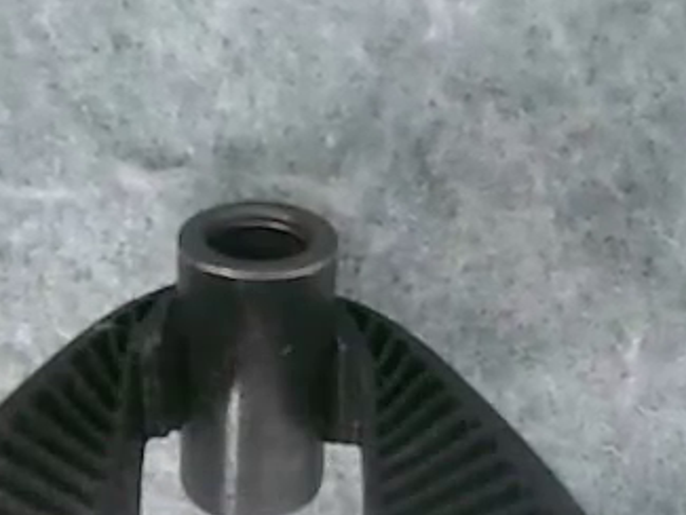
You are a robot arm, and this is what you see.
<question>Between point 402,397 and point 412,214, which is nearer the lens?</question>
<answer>point 402,397</answer>
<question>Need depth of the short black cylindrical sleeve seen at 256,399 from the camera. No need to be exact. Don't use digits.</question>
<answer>one hundred thirteen millimetres</answer>
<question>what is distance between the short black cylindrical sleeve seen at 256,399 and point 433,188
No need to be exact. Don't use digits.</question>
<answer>forty millimetres</answer>
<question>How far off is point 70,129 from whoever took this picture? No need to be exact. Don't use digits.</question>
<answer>one hundred twenty-five millimetres</answer>
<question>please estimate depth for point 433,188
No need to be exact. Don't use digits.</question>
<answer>one hundred thirty-two millimetres</answer>
